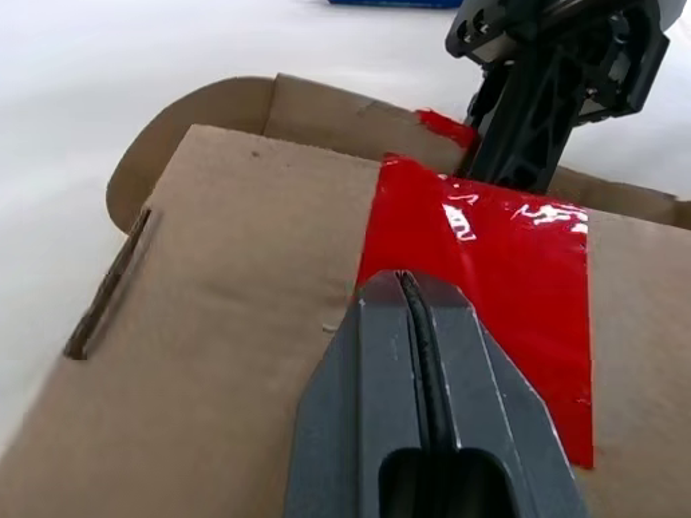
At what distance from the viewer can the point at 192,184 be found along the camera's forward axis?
0.121 metres

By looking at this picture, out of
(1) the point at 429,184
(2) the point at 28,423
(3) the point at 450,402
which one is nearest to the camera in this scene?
(3) the point at 450,402

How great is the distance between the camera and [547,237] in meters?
0.115

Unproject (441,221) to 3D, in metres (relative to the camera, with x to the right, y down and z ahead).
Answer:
(0.021, -0.008, 0.118)

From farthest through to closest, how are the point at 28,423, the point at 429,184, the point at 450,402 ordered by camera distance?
the point at 429,184, the point at 28,423, the point at 450,402

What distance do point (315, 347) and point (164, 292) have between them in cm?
3.1

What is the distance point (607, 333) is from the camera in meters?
0.106

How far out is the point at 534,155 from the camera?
0.412 ft

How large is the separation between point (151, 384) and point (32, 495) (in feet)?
0.075

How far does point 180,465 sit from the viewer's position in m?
0.086

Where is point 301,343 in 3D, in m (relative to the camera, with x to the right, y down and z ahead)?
(-0.008, 0.016, 0.100)

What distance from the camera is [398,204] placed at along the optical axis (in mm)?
120

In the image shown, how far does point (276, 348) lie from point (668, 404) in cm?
7.5

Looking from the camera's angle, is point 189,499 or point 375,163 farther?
point 375,163

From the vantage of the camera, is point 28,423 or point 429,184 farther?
point 429,184

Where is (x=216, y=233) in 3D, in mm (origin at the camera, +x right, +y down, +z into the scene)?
(-27, -5, 112)

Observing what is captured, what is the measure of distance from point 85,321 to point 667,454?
0.356ft

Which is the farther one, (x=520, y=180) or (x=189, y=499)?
(x=520, y=180)

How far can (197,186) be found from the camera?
120mm

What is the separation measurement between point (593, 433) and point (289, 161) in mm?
86

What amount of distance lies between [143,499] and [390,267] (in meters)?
0.061

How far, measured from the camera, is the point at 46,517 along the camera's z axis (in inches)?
3.08

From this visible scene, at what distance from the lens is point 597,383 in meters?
0.100
